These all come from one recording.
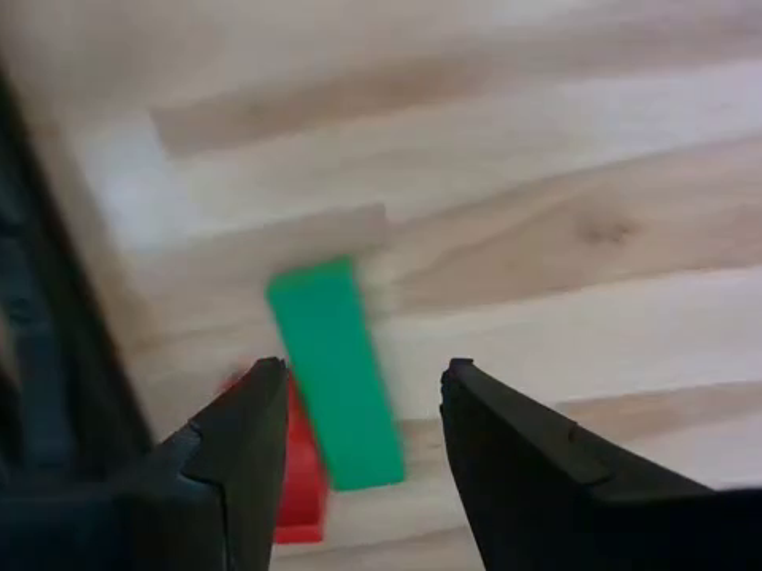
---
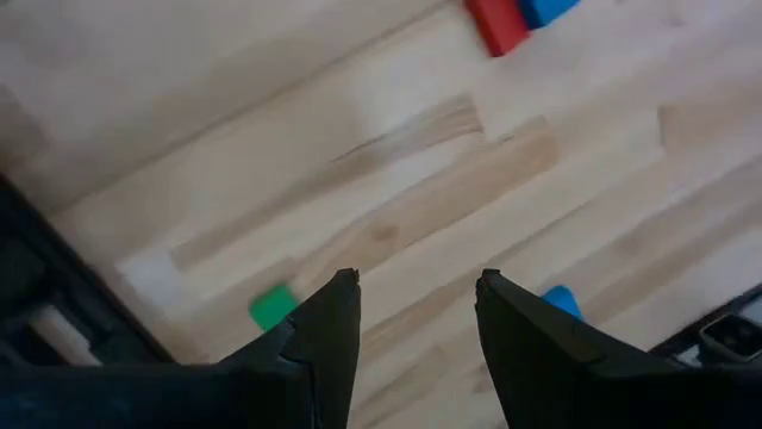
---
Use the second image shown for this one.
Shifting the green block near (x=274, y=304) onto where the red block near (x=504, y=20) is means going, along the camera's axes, 15.6 centimeters to the right, 19.0 centimeters up and 3.0 centimeters back.
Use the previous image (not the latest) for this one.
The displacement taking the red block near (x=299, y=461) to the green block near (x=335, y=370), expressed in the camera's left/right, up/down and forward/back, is 1.3 centimeters to the right, 3.7 centimeters up and 1.5 centimeters back.
